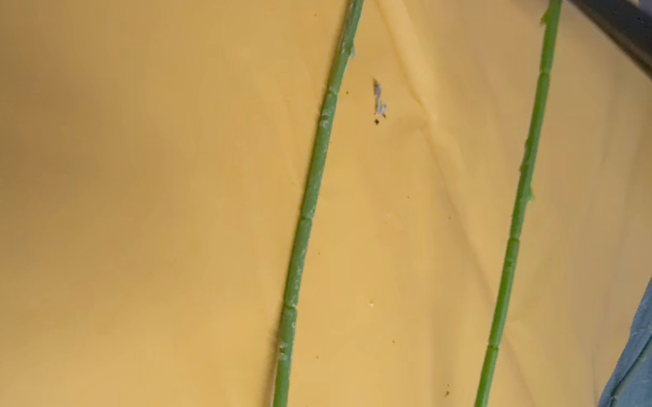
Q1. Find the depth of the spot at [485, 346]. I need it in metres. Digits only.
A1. 0.332

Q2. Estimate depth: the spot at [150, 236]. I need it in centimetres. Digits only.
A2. 18.1

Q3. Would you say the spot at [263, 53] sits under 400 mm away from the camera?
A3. Yes.

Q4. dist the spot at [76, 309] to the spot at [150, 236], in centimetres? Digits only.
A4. 3.4

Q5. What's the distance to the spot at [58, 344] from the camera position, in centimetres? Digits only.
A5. 15.6

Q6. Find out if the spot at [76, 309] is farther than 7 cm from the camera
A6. Yes.

